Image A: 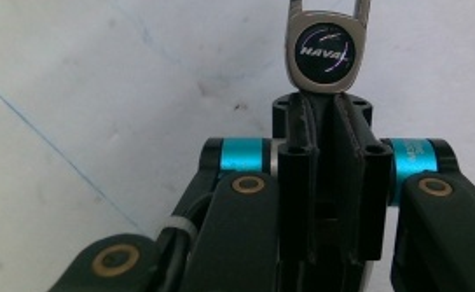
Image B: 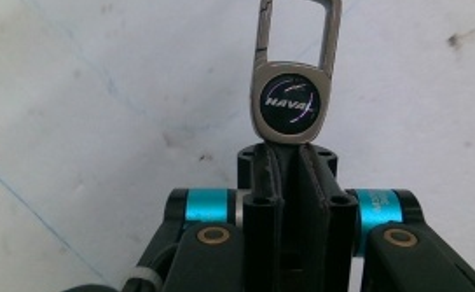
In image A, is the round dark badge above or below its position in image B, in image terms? above
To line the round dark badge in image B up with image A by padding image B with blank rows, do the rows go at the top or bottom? bottom
